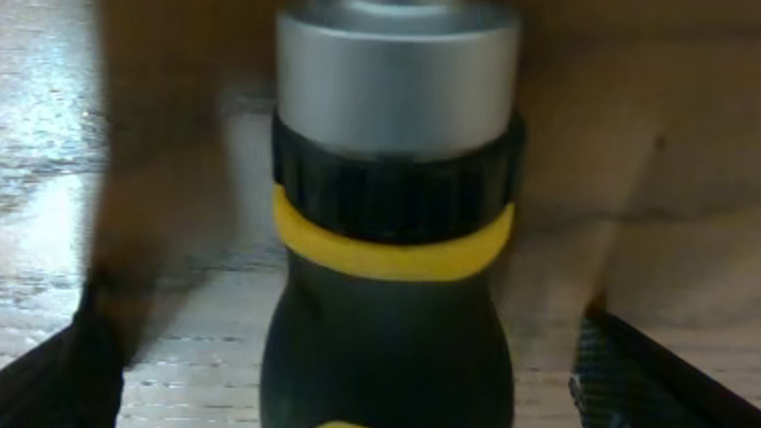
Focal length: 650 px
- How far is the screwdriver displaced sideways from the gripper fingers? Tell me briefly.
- Close to 0.5 cm right.
